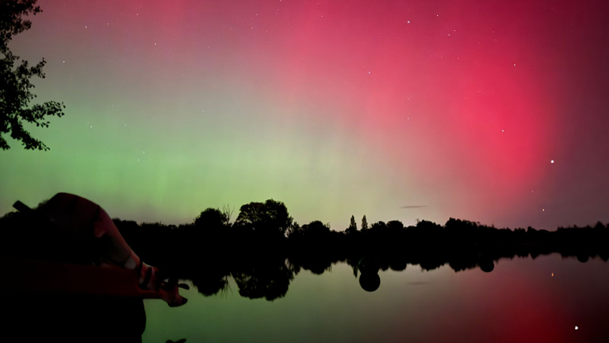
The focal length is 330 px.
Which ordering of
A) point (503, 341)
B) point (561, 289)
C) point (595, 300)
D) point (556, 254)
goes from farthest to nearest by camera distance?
1. point (556, 254)
2. point (561, 289)
3. point (595, 300)
4. point (503, 341)

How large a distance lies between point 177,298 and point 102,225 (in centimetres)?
108

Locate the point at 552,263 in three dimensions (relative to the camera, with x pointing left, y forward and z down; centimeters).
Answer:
(-1860, 2506, 687)

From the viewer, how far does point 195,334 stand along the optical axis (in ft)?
15.7

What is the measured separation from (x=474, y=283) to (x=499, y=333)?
723 centimetres

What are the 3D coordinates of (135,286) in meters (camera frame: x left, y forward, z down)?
(1.26, 2.49, 0.86)

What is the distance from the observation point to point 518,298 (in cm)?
862

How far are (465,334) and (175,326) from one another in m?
4.49

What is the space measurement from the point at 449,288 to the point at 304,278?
19.4ft

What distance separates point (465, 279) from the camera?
44.2ft

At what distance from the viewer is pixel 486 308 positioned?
7.24m

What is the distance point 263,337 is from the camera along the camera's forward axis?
15.7 ft

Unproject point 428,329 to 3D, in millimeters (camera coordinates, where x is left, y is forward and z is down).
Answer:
(-2013, 5418, 2567)

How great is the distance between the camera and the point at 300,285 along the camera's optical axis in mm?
11312

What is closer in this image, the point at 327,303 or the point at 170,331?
the point at 170,331

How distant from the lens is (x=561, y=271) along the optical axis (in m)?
17.2

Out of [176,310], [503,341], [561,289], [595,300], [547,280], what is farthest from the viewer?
[547,280]

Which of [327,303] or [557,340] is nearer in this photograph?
[557,340]

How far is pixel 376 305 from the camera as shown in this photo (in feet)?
24.7

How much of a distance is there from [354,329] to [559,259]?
35211 millimetres

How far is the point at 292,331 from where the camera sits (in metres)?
5.18

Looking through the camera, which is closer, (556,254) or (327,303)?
(327,303)

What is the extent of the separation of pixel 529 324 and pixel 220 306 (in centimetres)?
580
